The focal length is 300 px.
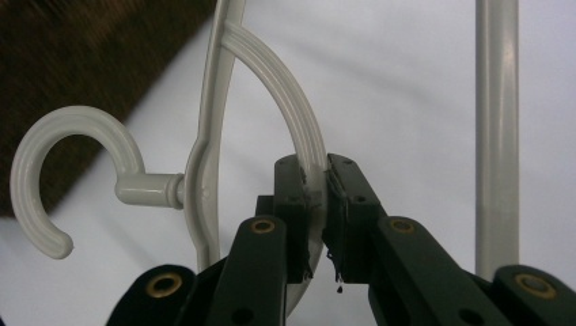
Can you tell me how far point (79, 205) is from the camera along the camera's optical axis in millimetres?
254

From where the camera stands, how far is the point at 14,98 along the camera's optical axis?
0.188 m

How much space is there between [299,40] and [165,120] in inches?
5.32

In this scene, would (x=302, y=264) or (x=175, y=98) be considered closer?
(x=302, y=264)

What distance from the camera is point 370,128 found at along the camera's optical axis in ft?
0.697

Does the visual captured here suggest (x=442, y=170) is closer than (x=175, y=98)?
Yes

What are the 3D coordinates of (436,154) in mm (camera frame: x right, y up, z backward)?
(100, 6, -197)

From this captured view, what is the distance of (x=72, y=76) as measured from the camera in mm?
208

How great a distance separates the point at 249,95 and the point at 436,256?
208mm

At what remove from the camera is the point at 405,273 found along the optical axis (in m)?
0.057

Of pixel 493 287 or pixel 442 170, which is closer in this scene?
pixel 493 287

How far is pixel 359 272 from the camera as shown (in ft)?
0.255

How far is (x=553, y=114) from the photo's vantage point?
0.187 metres

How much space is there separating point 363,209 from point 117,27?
227 mm

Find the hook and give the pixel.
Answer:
(46, 135)

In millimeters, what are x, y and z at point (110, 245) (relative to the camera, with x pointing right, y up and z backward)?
(-142, -67, -236)

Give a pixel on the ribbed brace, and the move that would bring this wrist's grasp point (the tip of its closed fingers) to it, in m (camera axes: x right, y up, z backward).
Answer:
(294, 107), offset (-0.007, 0.024, 0.019)

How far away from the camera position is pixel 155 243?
22.7 cm

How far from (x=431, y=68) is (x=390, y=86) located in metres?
0.031
